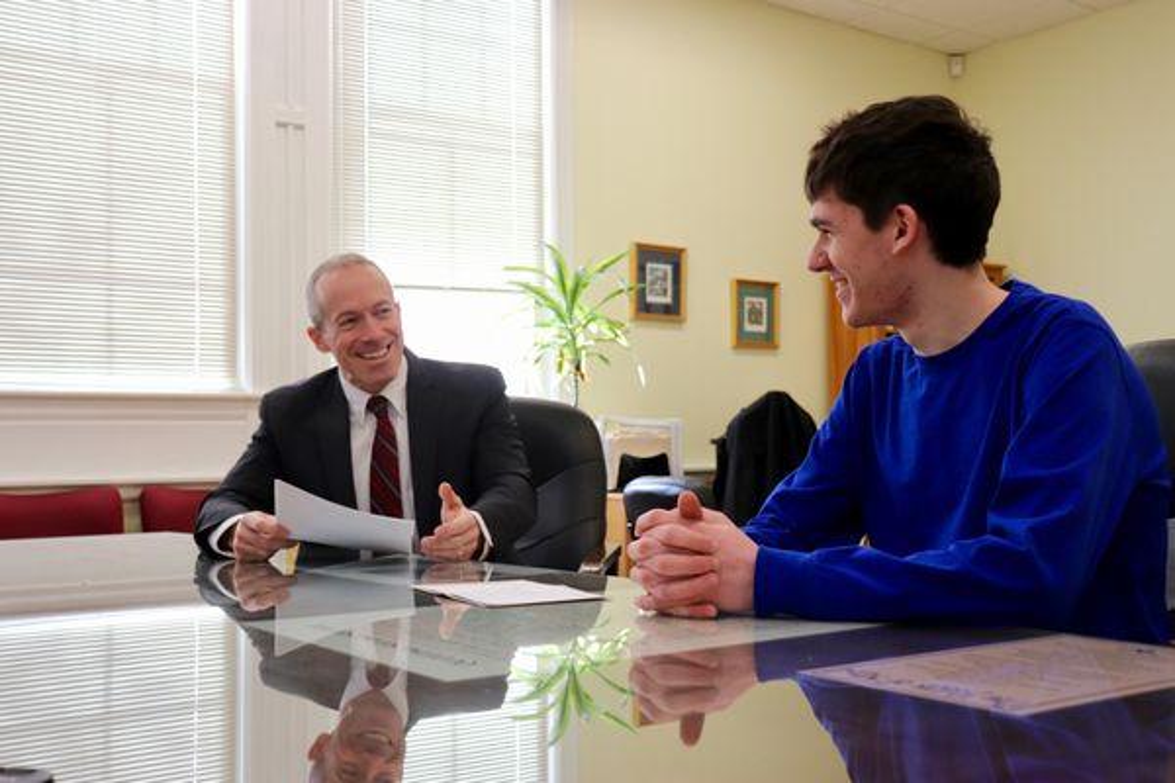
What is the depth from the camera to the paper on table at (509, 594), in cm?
153.7
